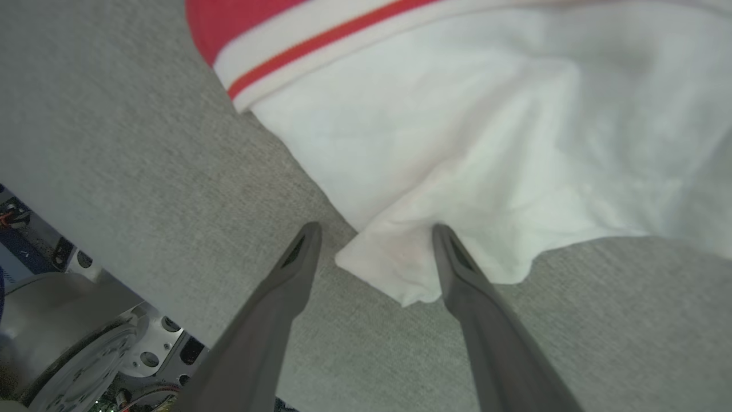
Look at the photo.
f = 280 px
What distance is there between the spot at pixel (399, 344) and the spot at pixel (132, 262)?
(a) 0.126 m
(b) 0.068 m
(a) 0.126 m

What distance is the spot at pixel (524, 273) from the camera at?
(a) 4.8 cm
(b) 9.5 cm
(b) 9.5 cm

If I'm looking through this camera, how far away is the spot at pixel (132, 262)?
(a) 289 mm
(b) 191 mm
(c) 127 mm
(c) 127 mm

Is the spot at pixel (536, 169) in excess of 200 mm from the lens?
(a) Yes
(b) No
(b) No

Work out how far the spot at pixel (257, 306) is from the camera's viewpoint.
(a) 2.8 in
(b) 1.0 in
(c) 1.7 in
(a) 2.8 in

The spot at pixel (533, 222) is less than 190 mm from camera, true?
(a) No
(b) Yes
(b) Yes

